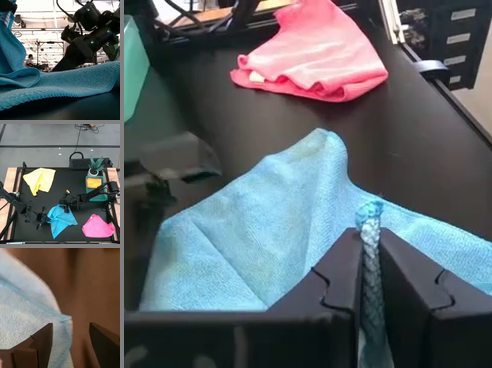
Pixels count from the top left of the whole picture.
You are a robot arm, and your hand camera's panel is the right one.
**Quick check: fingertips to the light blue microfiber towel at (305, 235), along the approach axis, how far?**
~140mm

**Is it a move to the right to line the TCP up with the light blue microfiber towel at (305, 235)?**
No

